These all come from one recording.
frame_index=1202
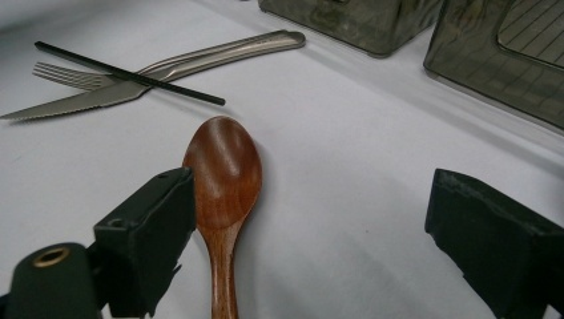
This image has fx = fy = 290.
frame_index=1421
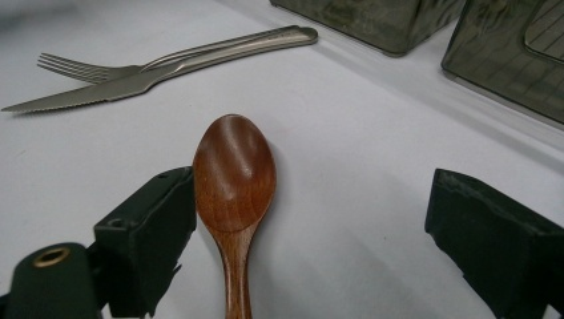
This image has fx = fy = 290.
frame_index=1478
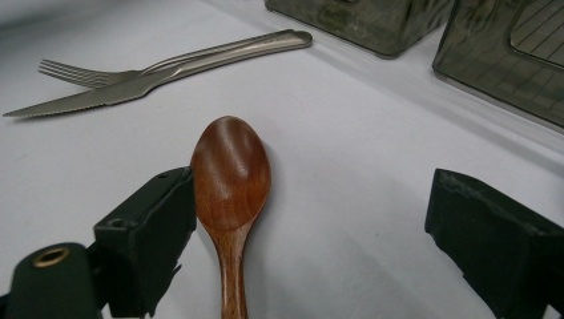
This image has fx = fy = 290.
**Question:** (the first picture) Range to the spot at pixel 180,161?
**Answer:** 6.7 inches.

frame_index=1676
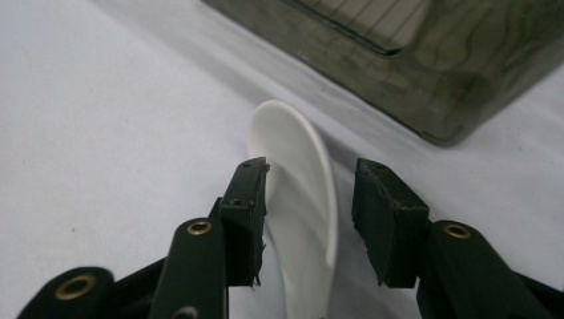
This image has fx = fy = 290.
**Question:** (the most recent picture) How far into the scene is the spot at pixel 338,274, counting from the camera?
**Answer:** 4.0 inches.

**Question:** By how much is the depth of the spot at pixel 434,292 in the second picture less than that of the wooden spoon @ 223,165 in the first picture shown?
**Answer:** 1.3 inches.

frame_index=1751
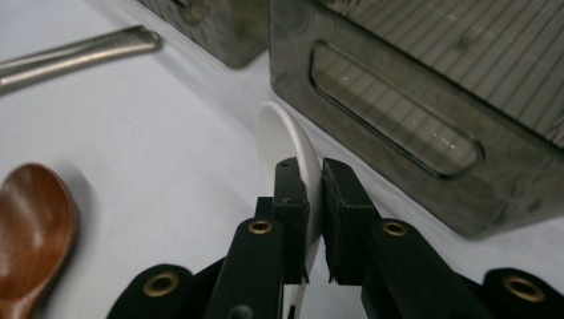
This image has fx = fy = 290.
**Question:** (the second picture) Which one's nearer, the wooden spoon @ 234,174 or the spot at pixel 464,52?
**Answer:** The wooden spoon @ 234,174.

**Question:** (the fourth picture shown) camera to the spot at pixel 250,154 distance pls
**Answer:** 4.1 inches.

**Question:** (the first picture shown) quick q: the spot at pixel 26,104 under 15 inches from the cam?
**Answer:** Yes.

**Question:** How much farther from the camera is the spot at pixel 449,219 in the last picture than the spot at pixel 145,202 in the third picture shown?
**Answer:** 3.1 inches.

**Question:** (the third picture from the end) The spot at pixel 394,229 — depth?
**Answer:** 5.1 inches.

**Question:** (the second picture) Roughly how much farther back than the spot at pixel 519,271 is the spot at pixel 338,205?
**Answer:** 3.0 inches.

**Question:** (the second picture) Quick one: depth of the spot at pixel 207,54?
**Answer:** 8.7 inches.

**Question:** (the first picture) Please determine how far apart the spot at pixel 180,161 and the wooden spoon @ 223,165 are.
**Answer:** 1.6 inches.

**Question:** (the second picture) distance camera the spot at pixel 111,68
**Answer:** 8.8 inches.

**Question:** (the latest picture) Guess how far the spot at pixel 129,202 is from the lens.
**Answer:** 6.3 inches.

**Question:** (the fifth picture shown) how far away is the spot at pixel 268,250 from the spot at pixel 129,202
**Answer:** 5.0 inches.

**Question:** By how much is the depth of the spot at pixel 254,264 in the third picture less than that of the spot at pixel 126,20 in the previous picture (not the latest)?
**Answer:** 1.1 inches.

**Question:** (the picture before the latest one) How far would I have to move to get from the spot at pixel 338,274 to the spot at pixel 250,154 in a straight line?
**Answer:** 2.1 inches.

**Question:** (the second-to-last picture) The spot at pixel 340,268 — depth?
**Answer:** 4.1 inches.

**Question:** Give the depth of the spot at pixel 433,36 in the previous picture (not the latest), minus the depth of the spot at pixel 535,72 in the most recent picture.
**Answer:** -4.5 inches.

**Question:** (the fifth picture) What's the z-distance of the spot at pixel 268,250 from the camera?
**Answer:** 2.4 inches.

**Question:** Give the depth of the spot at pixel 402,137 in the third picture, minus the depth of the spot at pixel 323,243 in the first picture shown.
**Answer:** 1.3 inches.

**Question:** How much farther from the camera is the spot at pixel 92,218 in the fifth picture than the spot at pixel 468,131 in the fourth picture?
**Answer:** 2.1 inches.

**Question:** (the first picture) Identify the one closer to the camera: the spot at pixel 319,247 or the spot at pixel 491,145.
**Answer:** The spot at pixel 319,247.

